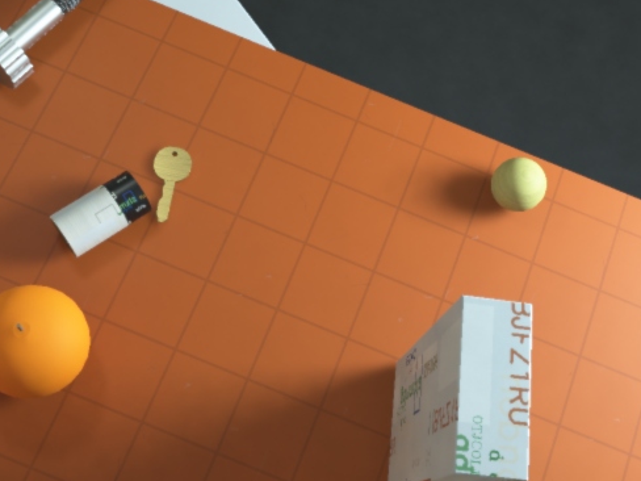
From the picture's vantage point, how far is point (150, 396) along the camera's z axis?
2.025 feet

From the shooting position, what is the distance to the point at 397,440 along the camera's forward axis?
60.1 cm

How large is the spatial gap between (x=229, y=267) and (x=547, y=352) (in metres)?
0.235

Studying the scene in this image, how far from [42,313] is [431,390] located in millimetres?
240

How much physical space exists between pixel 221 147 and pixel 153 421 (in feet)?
0.670

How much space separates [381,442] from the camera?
24.60 inches

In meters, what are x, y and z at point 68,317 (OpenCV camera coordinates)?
(-0.156, 0.048, 0.573)

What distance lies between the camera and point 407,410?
0.580m

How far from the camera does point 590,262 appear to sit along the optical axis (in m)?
0.686

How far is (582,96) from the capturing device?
179.1 centimetres

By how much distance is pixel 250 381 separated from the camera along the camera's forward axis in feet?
2.060

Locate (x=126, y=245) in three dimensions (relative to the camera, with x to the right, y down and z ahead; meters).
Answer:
(-0.136, 0.003, 0.649)

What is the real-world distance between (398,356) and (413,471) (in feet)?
0.388

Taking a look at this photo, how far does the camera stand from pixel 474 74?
1780mm
